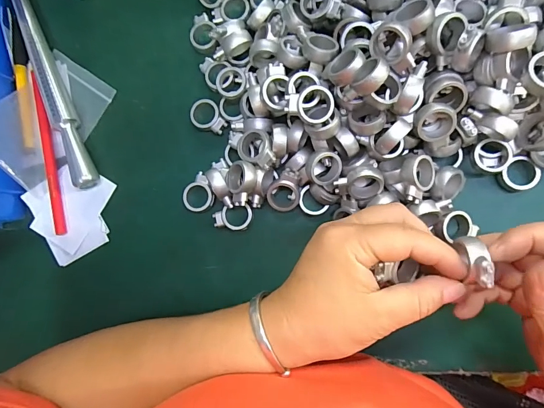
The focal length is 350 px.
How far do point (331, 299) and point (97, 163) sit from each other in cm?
25.3

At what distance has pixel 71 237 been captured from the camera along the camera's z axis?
0.316 metres

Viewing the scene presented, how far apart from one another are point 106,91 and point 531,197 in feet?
1.200

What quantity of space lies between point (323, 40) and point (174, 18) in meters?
0.147

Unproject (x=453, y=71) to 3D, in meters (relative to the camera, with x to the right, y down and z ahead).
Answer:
(0.123, -0.089, 0.236)

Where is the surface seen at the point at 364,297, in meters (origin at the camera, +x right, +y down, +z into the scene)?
(0.049, 0.049, 0.183)

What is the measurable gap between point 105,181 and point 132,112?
68 millimetres

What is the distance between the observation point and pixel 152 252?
0.310m

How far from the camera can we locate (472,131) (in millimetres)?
243

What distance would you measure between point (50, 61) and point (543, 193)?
430 millimetres

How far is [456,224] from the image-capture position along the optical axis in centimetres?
27.1

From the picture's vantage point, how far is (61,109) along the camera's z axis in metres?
0.309

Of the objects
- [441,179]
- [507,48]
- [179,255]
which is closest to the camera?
[507,48]

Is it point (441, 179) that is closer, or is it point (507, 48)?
point (507, 48)

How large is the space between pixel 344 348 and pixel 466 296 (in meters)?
0.092

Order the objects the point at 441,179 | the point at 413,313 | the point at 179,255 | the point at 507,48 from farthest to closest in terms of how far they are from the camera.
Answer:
the point at 179,255 > the point at 441,179 > the point at 507,48 > the point at 413,313

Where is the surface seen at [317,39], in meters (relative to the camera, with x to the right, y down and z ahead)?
(0.034, -0.123, 0.260)

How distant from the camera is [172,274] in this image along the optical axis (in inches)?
12.01

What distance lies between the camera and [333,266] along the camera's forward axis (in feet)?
0.609

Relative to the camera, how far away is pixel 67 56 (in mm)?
327

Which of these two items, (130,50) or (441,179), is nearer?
(441,179)

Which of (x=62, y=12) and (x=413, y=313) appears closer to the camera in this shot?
(x=413, y=313)

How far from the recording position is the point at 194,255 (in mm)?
303
